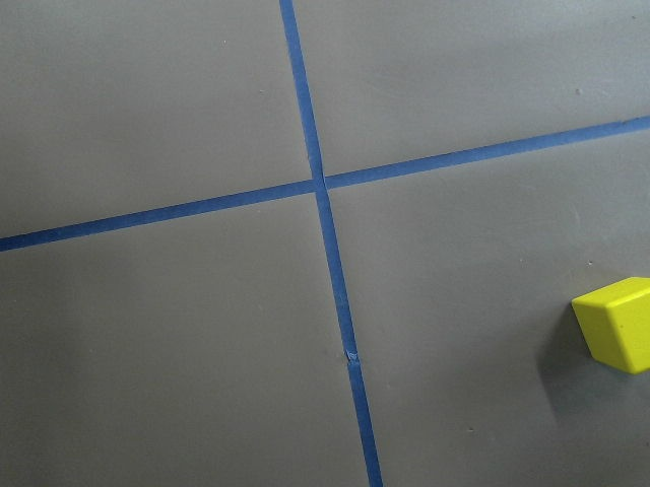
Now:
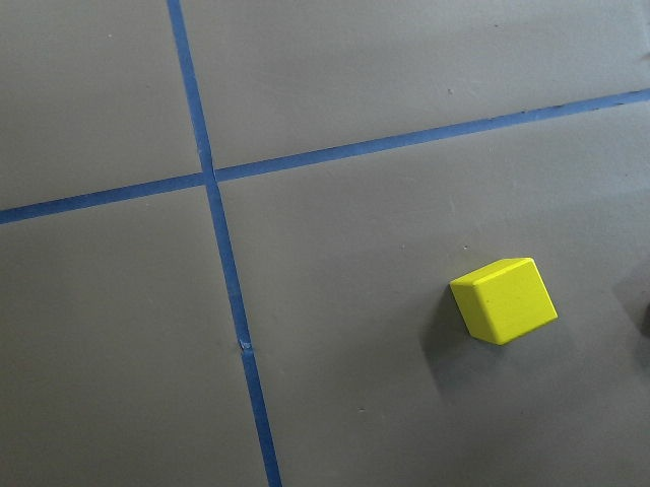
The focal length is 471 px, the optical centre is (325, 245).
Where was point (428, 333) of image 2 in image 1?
[545, 353]
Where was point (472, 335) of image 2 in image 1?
[596, 359]
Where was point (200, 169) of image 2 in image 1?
[310, 176]
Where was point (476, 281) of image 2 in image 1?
[609, 304]
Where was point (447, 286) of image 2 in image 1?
[568, 304]
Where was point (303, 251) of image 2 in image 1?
[413, 262]
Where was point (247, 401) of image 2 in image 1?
[352, 413]
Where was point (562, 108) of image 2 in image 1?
out of view
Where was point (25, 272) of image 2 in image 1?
[143, 275]
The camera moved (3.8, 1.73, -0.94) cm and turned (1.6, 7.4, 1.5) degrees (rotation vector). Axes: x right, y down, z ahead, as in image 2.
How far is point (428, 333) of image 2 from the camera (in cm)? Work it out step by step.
Match in image 1: (545, 353)
Lens distortion: small
Corrected for the turn = (545, 353) rotated by (-1.6, -7.4, -1.5) degrees = (479, 356)
Shift in x = 479 - 428 = 51 px
Pixels from centre = 479 - 325 = 154 px
Depth = (focal length * move right - pixels from centre * move ahead) / shift = (471 * 3.8 - 154 * (-0.94)) / 51 = (1789.8 - (-144.76)) / 51 = 1934.56 / 51 = 37.9 cm
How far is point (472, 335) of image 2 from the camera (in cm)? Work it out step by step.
Match in image 1: (596, 359)
Lens distortion: small
Corrected for the turn = (596, 359) rotated by (-1.6, -7.4, -1.5) degrees = (525, 359)
Shift in x = 525 - 472 = 53 px
Pixels from centre = 525 - 325 = 200 px
Depth = (focal length * move right - pixels from centre * move ahead) / shift = (471 * 3.8 - 200 * (-0.94)) / 53 = (1789.8 - (-188)) / 53 = 1977.8 / 53 = 37.3 cm
